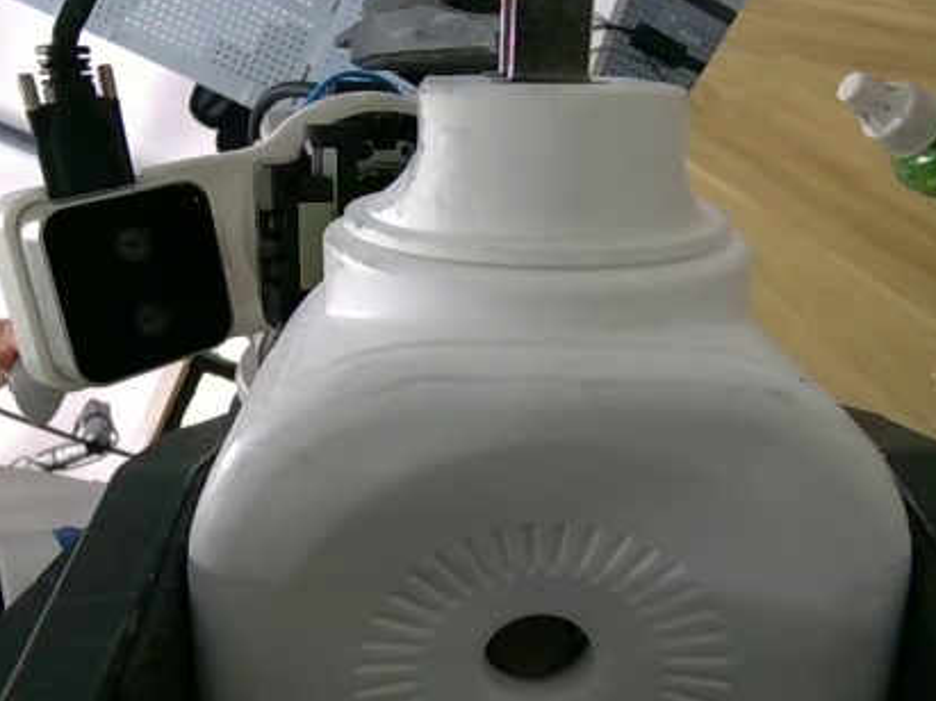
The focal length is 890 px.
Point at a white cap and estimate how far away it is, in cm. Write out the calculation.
Pixel: (902, 114)
Edge pixels: (883, 144), (896, 84)
Span in the image = sqrt((896 - 883)**2 + (144 - 84)**2) = 61 px
Actual span ~ 2.6 cm
Depth = focal length * actual span / span in the image = 890 * 2.6 / 61 = 37.9 cm
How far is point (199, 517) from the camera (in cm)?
6.9
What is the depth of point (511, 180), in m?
0.068
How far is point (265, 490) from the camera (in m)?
0.064
